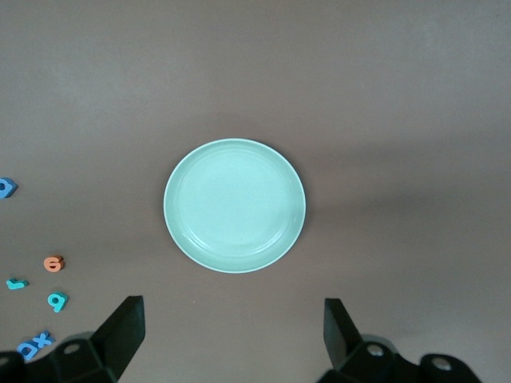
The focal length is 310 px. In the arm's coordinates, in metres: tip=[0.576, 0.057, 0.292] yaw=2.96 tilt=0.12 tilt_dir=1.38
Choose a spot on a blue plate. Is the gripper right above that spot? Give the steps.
Blue plate: at (235, 197)
Where the gripper would land: (247, 186)
Error right in the picture ≈ -0.018 m
Error up in the picture ≈ -0.017 m
Picture right, in the arm's axes = (cos(yaw), sin(yaw)) = (cos(2.96), sin(2.96)) = (-0.984, 0.181)
Picture up, in the arm's axes = (-sin(yaw), cos(yaw)) = (-0.181, -0.984)
Move = error right · picture right + error up · picture up = -0.018 · (-0.984, 0.181) + (-0.017) · (-0.181, -0.984) = (0.021, 0.013) m
Target = tip + move = (0.576, 0.057) + (0.021, 0.013) = (0.597, 0.070) m
Length of the move = √(0.021² + 0.013²) = 0.025 m
Lined up (within 0.02 m)? 0.025 ≥ 0.02, so no
